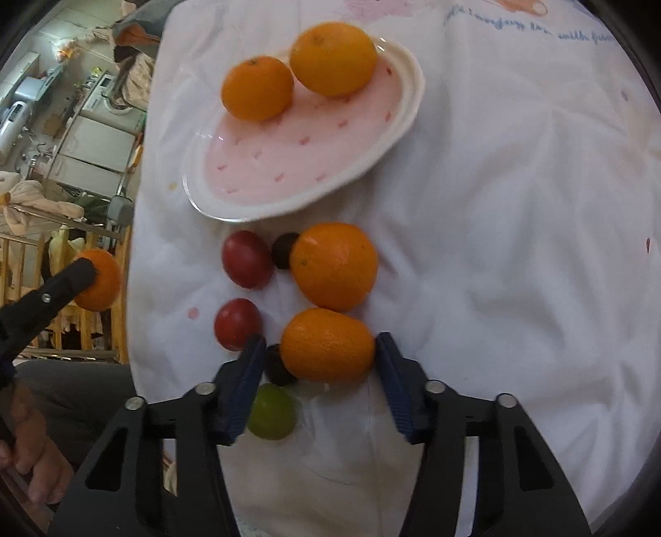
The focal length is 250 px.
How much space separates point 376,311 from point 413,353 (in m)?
0.03

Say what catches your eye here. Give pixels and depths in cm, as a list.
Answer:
- round mandarin [334,266]: 11.0 cm
- sheet [516,247]: 9.4 cm
- oval mandarin [328,345]: 10.3 cm
- dark fruit [274,365]: 13.2 cm
- plate [405,120]: 11.1 cm
- green fruit [272,411]: 11.6 cm

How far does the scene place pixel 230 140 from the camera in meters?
0.20

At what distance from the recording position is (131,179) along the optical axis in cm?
167.4

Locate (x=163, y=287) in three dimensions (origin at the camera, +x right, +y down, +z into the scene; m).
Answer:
(-0.138, 0.011, 0.194)

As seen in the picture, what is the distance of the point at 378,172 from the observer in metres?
0.13

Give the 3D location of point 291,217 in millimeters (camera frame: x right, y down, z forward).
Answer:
(-19, -36, 157)

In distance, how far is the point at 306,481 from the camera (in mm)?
108

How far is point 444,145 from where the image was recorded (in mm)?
113

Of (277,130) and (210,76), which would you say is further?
(210,76)

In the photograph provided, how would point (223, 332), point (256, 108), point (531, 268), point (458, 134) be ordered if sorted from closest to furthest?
point (531, 268) < point (458, 134) < point (223, 332) < point (256, 108)

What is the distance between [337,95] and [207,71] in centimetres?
22.8

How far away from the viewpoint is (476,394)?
3.30 inches

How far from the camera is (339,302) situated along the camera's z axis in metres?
0.12

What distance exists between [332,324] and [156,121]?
39.8 cm

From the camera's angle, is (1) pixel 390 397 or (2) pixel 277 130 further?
(2) pixel 277 130

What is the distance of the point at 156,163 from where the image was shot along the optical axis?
220mm
